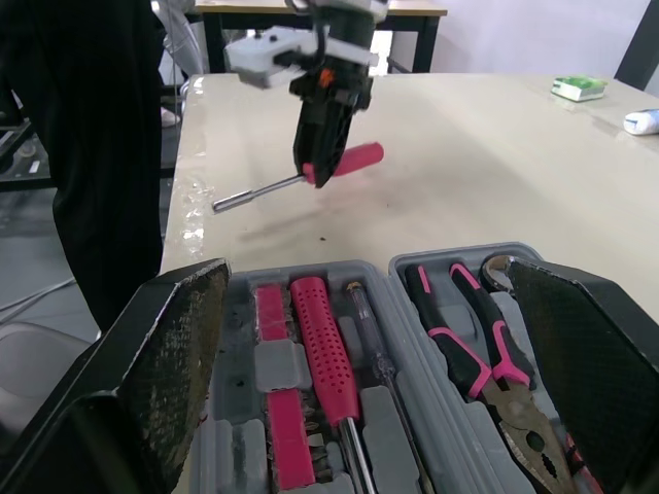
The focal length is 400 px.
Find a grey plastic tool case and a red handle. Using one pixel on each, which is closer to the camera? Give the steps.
Grey plastic tool case: at (465, 455), depth ~ 18.4 cm
Red handle: at (331, 367), depth ~ 21.4 cm
Compare the depths: 18.4 < 21.4
Closer to the camera: grey plastic tool case
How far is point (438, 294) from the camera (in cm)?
27.1
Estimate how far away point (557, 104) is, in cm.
65.8
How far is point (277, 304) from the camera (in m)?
0.248
